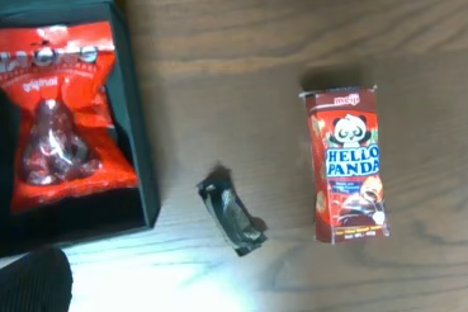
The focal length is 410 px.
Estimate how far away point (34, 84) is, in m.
0.33
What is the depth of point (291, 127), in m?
0.42
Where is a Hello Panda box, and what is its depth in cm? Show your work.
Position in the image: (341, 108)
Endpoints: (337, 88), (352, 240)
Apparent span = √((352 - 337)² + (240 - 88)²) = 153 px
Real span ≈ 14.2 cm
Distance = focal length × real span / apparent span = 410 × 14.2 / 153 = 38.1 cm
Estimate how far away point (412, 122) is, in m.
0.45
